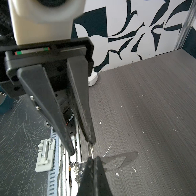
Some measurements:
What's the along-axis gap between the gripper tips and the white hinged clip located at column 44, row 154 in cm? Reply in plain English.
About 22.8 cm along the axis.
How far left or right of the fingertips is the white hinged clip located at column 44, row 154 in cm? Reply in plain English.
Approximately 18.4 cm left.
